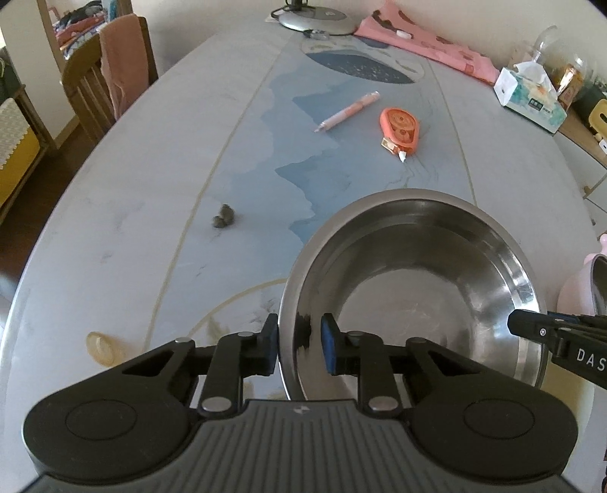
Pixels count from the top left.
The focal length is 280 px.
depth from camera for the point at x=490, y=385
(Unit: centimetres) ~5.7 centimetres
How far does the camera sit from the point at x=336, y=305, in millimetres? ~175 millimetres
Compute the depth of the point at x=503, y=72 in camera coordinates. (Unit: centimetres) ~39.1 centimetres
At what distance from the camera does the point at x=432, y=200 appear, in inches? ~6.8 inches
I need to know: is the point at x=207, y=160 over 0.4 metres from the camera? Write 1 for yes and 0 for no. 0
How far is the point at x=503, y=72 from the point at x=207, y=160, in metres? ~0.611 metres
